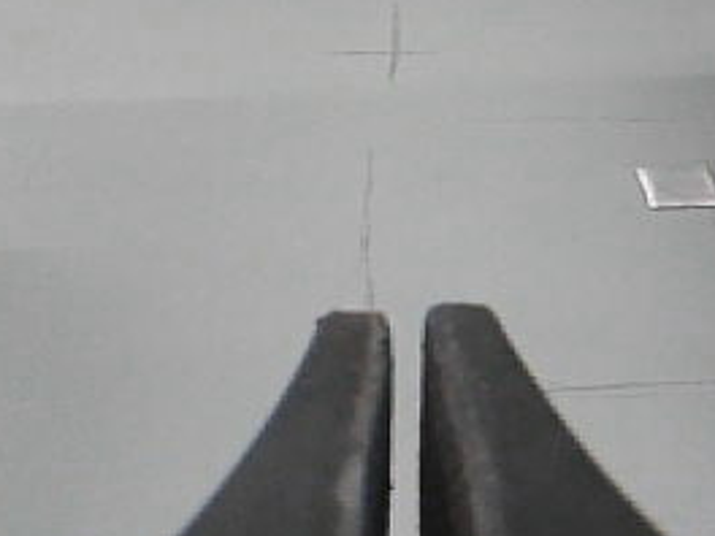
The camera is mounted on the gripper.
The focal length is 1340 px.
the point at (112, 217) depth value: 2.03 metres
the point at (526, 228) depth value: 1.94 metres
the point at (158, 209) depth value: 2.04 metres
the point at (348, 402) depth value: 0.10 metres
the point at (323, 307) depth value: 1.80 metres
